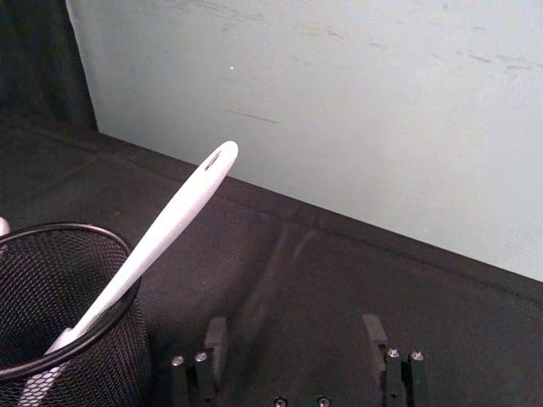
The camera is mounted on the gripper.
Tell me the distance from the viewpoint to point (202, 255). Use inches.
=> Approximately 12.4 inches.
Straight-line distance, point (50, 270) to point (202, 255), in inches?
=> Approximately 5.6 inches.
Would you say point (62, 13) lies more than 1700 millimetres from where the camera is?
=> No.
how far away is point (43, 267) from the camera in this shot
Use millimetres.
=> Approximately 185 millimetres.
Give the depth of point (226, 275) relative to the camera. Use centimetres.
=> Approximately 30.0 centimetres.
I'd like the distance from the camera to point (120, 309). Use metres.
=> Approximately 0.147 metres.
